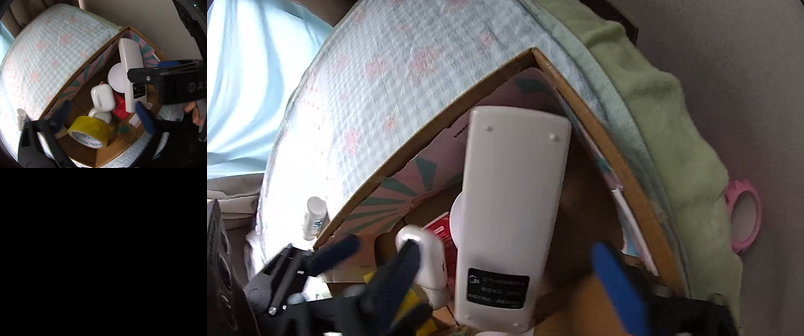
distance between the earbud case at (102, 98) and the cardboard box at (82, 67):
72mm.
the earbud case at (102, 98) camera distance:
155mm.
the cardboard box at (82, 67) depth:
125mm.
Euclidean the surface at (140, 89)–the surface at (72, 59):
201mm.
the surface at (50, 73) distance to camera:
208mm.
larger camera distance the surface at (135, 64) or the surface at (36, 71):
The surface at (36, 71).
